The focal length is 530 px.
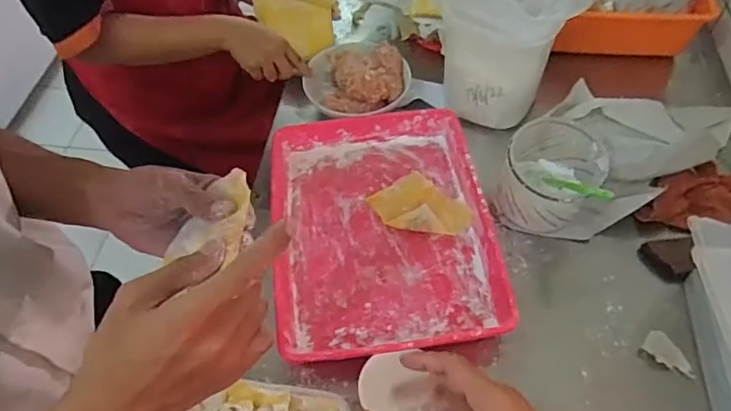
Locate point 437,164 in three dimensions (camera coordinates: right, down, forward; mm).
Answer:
(107, -61, 796)

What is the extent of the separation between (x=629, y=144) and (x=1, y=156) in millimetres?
752

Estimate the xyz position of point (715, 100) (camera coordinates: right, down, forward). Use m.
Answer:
(0.570, -0.172, 0.870)

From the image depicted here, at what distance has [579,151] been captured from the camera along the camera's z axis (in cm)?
71.6

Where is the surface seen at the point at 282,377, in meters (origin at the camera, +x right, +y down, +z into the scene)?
(-0.098, 0.204, 0.632)

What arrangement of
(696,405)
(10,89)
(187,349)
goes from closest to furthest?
(187,349)
(696,405)
(10,89)

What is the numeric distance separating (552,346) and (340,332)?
25.6 cm

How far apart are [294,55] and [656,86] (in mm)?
647

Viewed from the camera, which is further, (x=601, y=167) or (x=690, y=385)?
(x=601, y=167)

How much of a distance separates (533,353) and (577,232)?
18.0 centimetres

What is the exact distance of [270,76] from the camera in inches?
32.20

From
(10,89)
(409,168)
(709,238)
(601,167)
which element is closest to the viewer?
(709,238)

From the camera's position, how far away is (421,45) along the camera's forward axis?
3.168ft

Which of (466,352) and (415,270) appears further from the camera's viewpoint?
(415,270)

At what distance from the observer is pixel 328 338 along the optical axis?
0.649 m

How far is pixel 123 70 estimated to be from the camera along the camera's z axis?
0.923m

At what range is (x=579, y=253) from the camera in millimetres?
714

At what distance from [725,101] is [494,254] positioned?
521 mm

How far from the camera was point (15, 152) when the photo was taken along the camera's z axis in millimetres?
483

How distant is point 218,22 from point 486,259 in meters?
0.504

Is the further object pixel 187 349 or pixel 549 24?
pixel 549 24

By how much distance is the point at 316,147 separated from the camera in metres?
0.819

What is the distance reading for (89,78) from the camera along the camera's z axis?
2.922 feet
